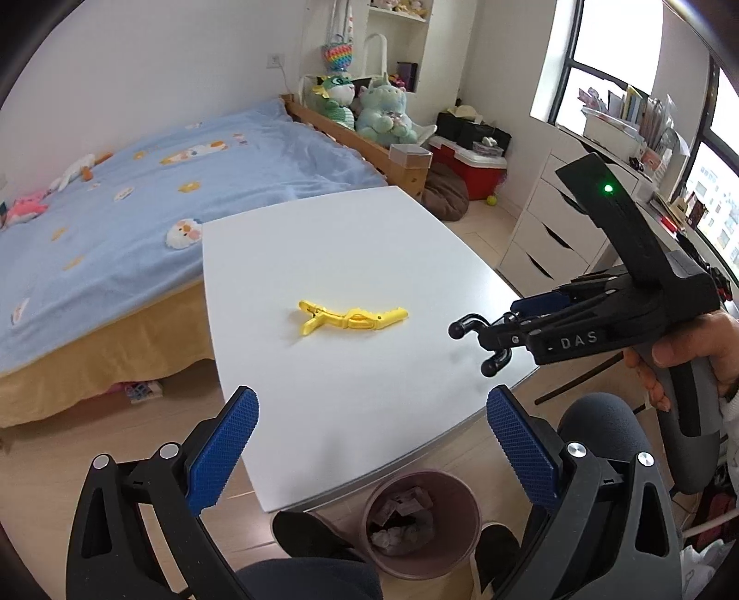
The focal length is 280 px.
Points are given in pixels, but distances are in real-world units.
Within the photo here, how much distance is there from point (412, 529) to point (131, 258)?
31.19 inches

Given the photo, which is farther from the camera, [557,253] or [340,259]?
[557,253]

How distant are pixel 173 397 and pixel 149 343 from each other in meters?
0.289

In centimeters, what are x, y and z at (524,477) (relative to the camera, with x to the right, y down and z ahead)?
(4.9, 5.3, 7.1)

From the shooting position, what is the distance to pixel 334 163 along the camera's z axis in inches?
23.96

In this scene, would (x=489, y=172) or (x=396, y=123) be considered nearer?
(x=396, y=123)

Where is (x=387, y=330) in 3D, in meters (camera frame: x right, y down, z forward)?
(0.014, 0.017, 0.272)

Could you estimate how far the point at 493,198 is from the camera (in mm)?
1546

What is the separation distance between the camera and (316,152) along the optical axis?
2.214 ft

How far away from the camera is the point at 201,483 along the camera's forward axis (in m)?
0.060

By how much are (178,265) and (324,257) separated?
290mm

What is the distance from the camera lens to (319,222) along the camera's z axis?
380 mm

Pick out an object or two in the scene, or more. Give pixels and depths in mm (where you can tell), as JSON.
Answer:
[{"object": "red cooler box", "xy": [471, 169], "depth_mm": 1354}, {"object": "pinkish trash bin", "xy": [420, 522], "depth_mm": 498}, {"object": "white table", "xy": [370, 240], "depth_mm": 363}, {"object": "yellow plastic hair clip", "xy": [354, 317], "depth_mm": 265}, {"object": "blue cover", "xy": [139, 194]}]

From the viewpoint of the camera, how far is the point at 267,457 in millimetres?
183

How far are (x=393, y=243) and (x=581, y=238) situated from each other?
2.593ft

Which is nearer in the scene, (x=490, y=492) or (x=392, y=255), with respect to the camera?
(x=392, y=255)

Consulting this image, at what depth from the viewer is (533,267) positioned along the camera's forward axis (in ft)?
3.210

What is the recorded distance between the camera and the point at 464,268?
350 millimetres
